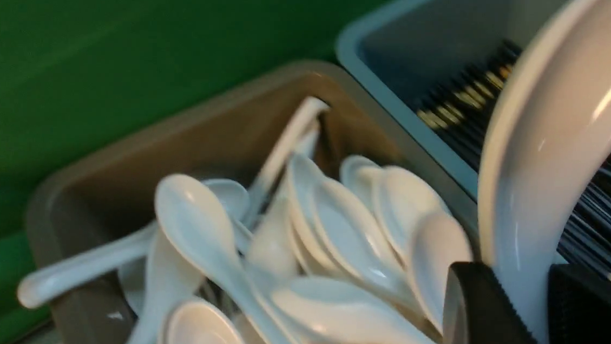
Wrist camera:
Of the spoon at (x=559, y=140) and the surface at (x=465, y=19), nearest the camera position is the spoon at (x=559, y=140).
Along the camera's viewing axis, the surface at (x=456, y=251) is 9.8 inches out.
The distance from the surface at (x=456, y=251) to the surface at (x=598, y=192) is 6.6 inches.
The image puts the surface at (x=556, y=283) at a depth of 4.0 inches.
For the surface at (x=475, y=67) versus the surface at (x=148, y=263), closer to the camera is the surface at (x=148, y=263).
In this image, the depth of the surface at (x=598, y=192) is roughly 13.6 inches.
